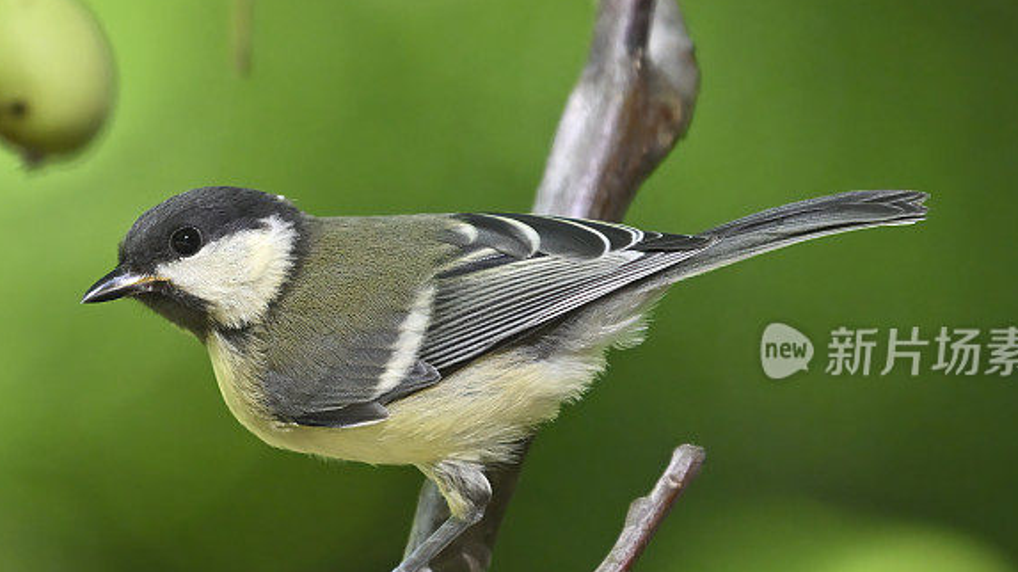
Q: Camera-to-great tit bird range? Give it in cm.
A: I'd say 33.7cm.
Q: How far off is the small green fruit at (25, 63) from the great tit bird at (425, 322)? Give it in cm.
A: Somewhere around 7.5cm.
Q: How far off is the small green fruit at (25, 63) from whoever took this picture? Give it in cm.
A: 32.1cm or so.
